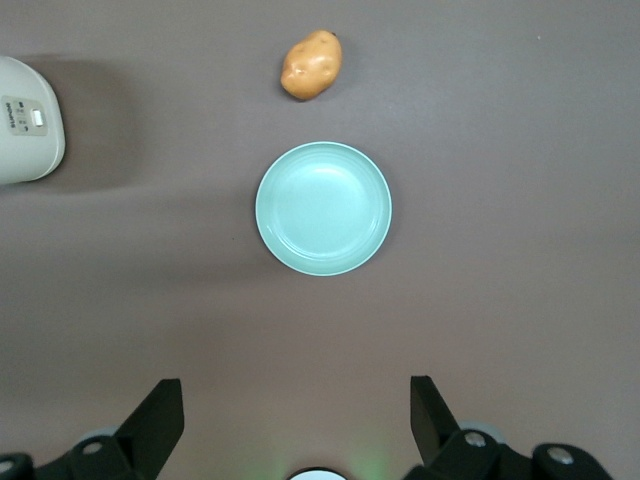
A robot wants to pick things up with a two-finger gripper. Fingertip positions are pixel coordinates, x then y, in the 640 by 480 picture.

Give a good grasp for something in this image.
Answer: [[293, 39], [329, 96]]

